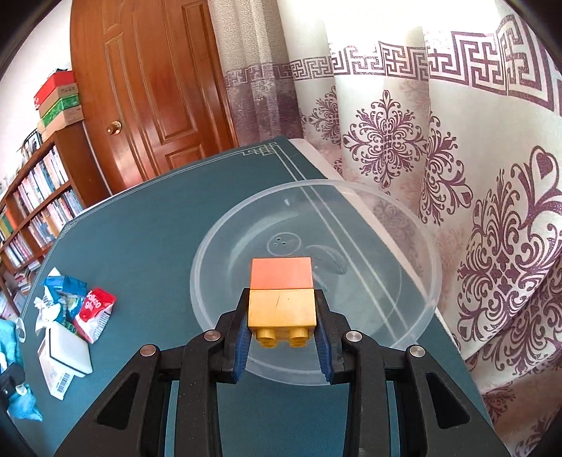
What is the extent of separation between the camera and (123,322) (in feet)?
0.609

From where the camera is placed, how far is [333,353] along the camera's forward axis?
70 millimetres

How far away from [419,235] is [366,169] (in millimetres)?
138

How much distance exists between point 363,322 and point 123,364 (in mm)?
236

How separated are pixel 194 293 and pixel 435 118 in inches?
10.33

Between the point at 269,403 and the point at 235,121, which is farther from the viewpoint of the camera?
the point at 235,121

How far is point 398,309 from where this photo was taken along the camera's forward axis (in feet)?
0.515

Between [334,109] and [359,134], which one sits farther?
[334,109]

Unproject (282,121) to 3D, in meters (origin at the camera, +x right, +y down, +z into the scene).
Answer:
(0.002, -0.308, 0.515)

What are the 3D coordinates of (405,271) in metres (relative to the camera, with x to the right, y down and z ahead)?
(0.120, 0.032, 0.183)

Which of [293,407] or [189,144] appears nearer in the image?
[293,407]

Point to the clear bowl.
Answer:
[418,245]

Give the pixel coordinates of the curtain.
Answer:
(474, 158)

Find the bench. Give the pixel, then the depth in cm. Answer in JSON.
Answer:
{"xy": [148, 217], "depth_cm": 34.3}

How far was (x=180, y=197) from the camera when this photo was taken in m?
0.372

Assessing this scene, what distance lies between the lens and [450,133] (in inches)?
4.91

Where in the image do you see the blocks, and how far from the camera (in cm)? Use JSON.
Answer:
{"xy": [281, 294], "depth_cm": 9.9}

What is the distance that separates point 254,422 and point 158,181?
53.0 centimetres

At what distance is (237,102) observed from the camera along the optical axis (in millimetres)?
484

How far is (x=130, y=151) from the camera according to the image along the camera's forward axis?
817 mm

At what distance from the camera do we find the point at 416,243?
0.181 metres
